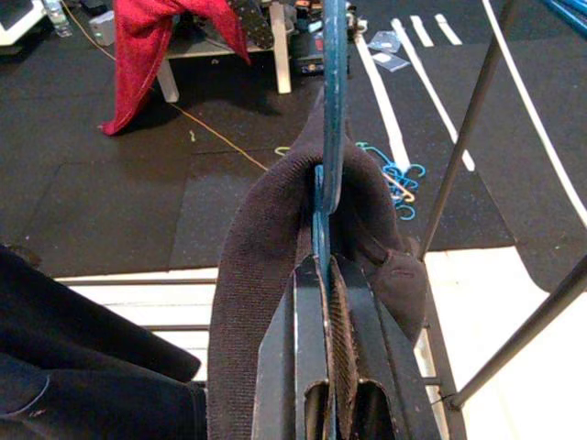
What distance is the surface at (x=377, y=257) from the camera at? Approx. 133 millimetres
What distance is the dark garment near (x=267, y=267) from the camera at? Approx. 121 millimetres
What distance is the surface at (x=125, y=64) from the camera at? Approx. 1206 millimetres
